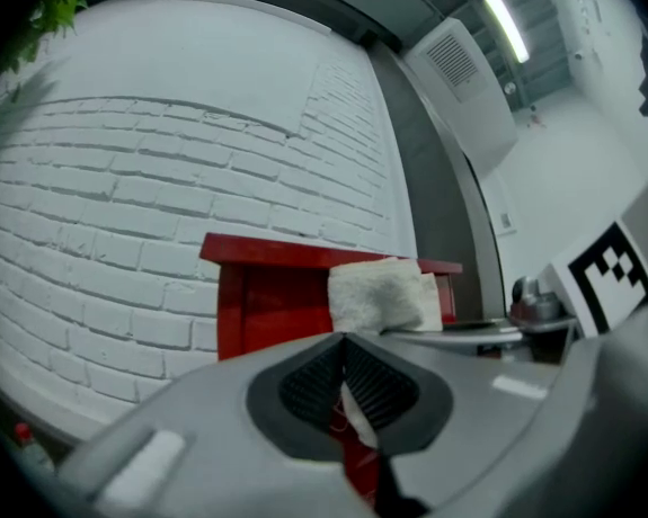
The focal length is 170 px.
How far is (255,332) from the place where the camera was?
0.114m

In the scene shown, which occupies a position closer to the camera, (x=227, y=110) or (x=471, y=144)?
(x=227, y=110)

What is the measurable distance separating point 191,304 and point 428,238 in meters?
0.664

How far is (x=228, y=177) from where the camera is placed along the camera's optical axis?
33.6 cm

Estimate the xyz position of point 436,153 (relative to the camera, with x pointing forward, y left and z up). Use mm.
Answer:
(485, -414, 389)

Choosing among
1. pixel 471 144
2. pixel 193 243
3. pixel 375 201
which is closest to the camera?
pixel 193 243

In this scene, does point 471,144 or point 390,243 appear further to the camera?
point 471,144

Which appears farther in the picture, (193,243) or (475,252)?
(475,252)

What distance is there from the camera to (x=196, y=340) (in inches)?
10.24

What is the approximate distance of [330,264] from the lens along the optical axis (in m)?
0.133

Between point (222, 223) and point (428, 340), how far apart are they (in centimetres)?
37.8

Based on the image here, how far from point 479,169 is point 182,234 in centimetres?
367.4

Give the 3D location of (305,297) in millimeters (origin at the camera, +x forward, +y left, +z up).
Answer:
(136, 15, -32)

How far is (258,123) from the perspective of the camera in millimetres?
388

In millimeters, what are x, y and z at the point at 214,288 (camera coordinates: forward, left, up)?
(294, 208, -58)

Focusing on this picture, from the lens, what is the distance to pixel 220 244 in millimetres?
98

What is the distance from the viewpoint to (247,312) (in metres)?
0.115

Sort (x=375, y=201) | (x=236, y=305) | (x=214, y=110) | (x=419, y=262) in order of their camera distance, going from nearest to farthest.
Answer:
(x=236, y=305) < (x=419, y=262) < (x=214, y=110) < (x=375, y=201)

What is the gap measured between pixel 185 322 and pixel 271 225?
260 mm

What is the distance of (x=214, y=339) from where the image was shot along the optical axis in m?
0.276

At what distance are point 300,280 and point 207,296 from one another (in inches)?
10.04

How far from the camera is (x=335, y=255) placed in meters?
0.137

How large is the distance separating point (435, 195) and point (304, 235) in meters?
0.469
